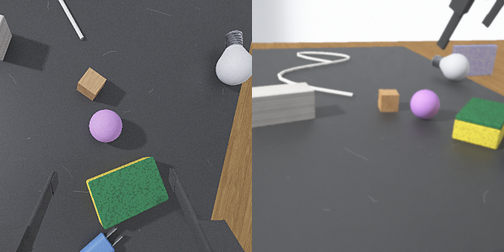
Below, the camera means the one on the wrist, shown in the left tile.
| dist the surface at <89, 165> to the ball @ <105, 125> | 6.5 centimetres |
| dist the sponge @ <127, 191> to the charger @ <101, 243> | 6.9 centimetres |
| the surface at <87, 147> range from camera | 29.2 centimetres |
| the cube @ <91, 84> depth (from camera) | 28.1 centimetres |
| the sponge @ <127, 191> observed depth | 26.3 centimetres |
| closer one (the bulb @ <235, 61>, the ball @ <105, 125>) | the ball |
| more distant of the surface at <195, 28> / the charger @ <101, 243> | the surface at <195, 28> |
| 3D distance between the bulb @ <235, 61> and the cube @ <91, 84> | 21.5 centimetres |
